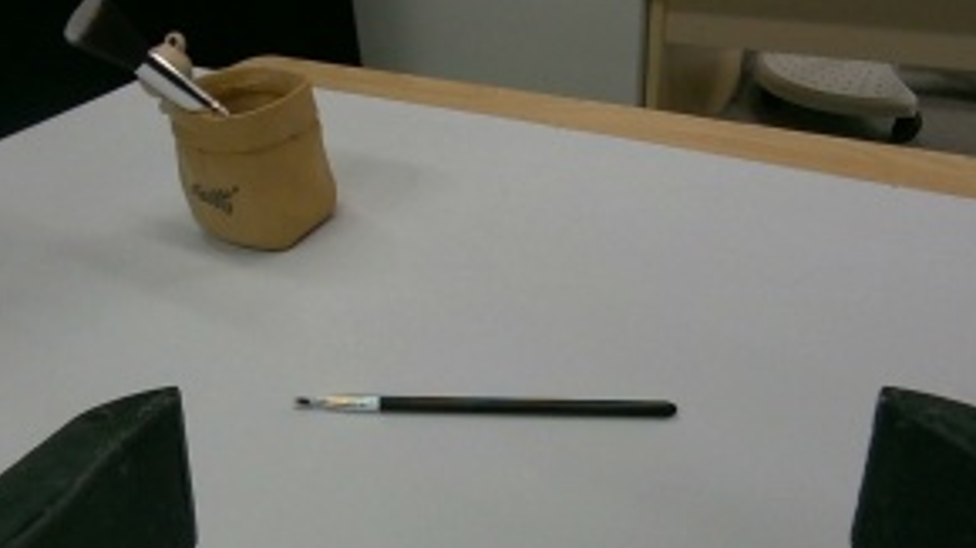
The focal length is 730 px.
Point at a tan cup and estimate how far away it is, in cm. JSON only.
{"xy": [257, 176], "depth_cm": 37.0}
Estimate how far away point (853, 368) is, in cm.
28.4
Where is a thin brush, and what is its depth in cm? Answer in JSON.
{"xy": [102, 31], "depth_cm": 31.8}
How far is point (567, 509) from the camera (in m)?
0.247
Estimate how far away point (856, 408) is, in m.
0.267
